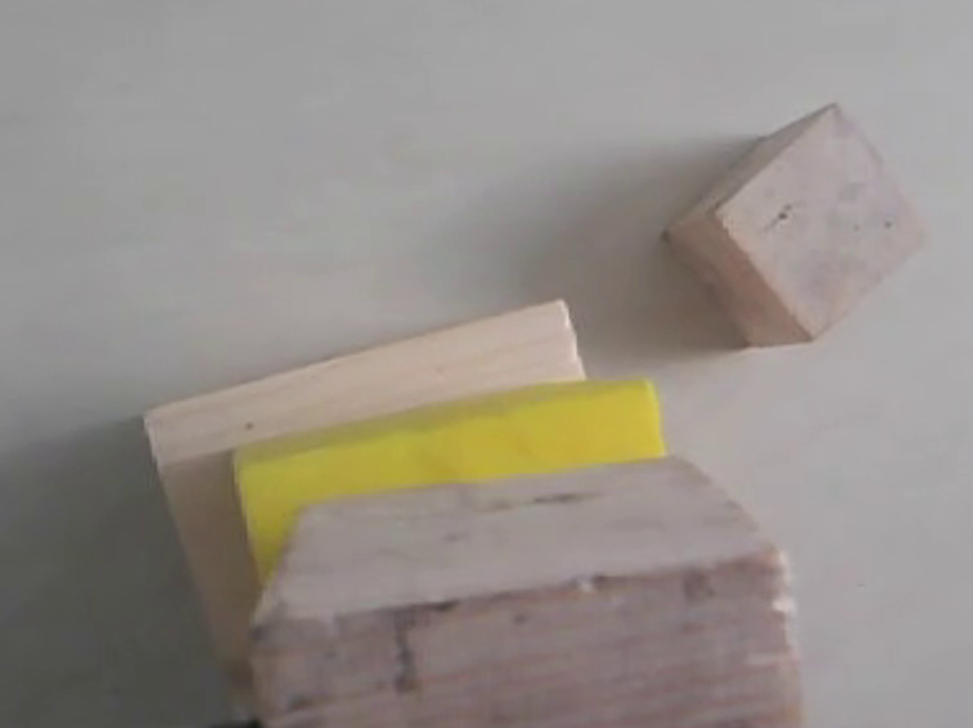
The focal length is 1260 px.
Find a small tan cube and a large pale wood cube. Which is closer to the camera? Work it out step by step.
Small tan cube: at (809, 222), depth ≈ 29.0 cm
Large pale wood cube: at (531, 693), depth ≈ 10.6 cm
Comparison: 10.6 < 29.0
Closer to the camera: large pale wood cube
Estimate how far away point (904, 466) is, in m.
0.345
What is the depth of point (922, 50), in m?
0.336
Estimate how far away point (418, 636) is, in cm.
10.5
